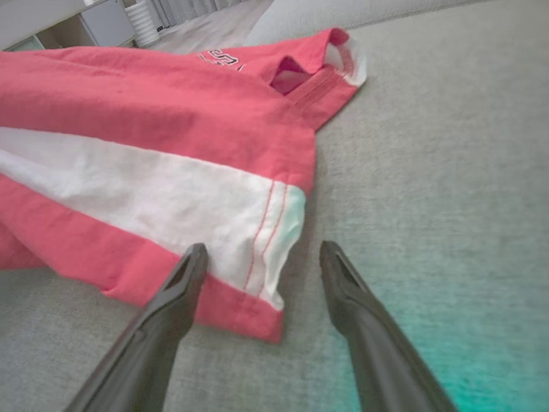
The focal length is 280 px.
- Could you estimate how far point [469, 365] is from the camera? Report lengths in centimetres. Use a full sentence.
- The camera sees point [469, 365] at a depth of 7.8 centimetres.
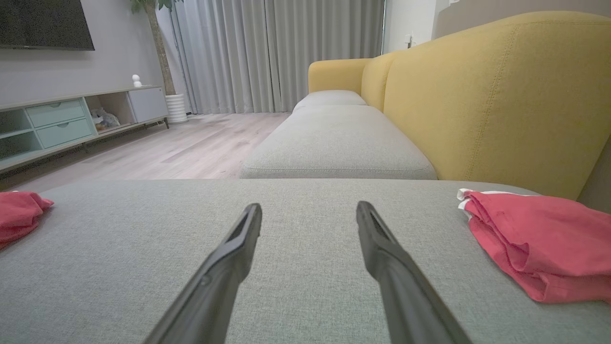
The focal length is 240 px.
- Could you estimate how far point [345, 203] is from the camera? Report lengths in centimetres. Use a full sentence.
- The camera sees point [345, 203] at a depth of 35.7 centimetres.
